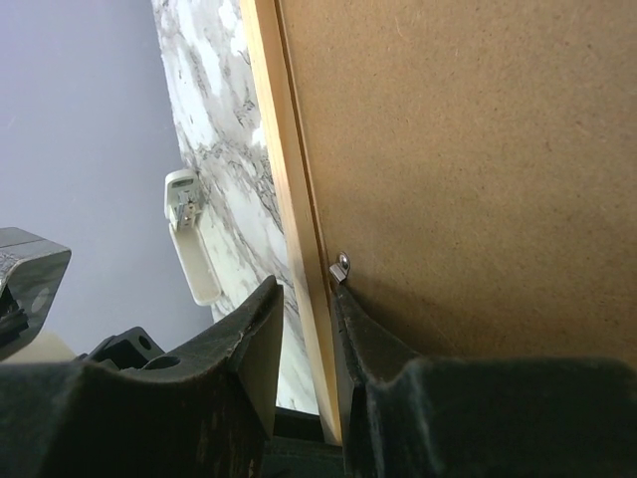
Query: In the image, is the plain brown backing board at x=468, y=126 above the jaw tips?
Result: yes
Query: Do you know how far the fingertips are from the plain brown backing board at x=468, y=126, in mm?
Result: 89
